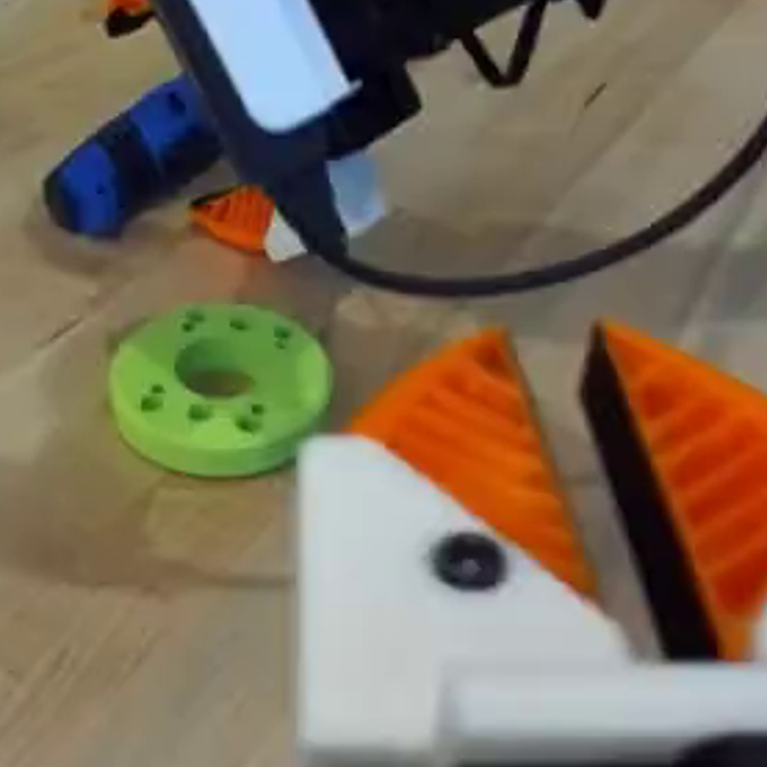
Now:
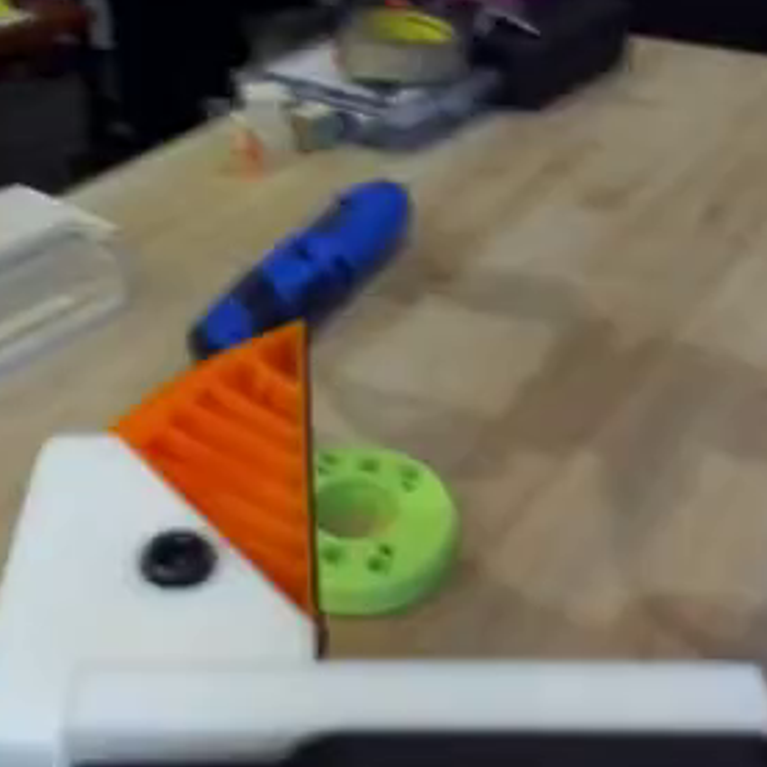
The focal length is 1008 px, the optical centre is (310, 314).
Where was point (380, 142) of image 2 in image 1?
hidden
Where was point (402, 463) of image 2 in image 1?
[275, 323]
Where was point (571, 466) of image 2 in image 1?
[448, 336]
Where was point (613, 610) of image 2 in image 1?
hidden
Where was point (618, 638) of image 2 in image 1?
hidden
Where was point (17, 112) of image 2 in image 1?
out of view
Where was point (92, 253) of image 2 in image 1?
out of view
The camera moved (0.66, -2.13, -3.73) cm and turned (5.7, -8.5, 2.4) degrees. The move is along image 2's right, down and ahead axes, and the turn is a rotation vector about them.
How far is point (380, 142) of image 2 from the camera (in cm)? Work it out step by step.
Match in image 1: hidden, so can't triangulate
Estimated depth ≈ 80.7 cm
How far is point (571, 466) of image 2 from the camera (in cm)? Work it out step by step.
Match in image 1: (448, 336)
Lens distortion: small
Corrected for the turn = (448, 336) rotated by (-5.7, 8.5, -2.4) degrees = (609, 430)
Disparity in x = 609 − 571 = 38 px
Pixels from centre = 609 − 310 = 299 px
Depth = (focal length × move right − pixels from centre × move ahead) ÷ disparity = (1008 × 0.66 − 299 × (-3.73)) ÷ 38 = (665.28 − (-1115.27)) ÷ 38 = 1780.55 ÷ 38 = 46.9 cm
